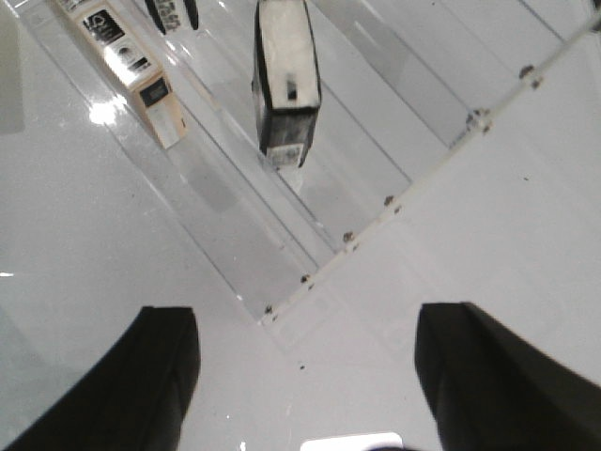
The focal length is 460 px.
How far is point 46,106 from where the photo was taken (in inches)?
13.68

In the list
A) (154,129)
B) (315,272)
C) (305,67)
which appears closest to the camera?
(305,67)

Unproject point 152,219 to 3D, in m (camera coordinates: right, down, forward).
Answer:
(-0.104, 0.003, 0.332)

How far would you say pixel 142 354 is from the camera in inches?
3.67

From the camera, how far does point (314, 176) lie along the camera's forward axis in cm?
35.0

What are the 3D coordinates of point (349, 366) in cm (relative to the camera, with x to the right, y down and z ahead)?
(3.6, 10.4, 31.8)

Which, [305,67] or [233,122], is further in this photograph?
[233,122]

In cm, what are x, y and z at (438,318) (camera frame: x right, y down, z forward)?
(3.2, 2.4, 10.5)

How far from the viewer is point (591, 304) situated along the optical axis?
0.341 metres

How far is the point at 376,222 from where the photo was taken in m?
0.343

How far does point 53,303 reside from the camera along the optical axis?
0.314 m

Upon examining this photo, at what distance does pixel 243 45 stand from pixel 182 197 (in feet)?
0.437

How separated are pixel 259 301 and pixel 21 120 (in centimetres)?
22.0

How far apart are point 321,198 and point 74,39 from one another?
22.6 cm

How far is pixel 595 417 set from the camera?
2.72 inches

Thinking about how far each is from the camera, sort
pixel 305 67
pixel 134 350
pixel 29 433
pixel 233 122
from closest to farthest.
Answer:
pixel 29 433
pixel 134 350
pixel 305 67
pixel 233 122

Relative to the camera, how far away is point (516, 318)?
334mm

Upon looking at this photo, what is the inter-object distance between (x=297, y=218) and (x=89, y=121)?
17.1 cm

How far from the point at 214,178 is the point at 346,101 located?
4.73 inches

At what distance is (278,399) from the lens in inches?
12.19

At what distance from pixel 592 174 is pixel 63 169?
0.402m

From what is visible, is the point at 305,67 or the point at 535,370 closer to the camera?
the point at 535,370

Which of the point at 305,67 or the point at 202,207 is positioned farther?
the point at 202,207
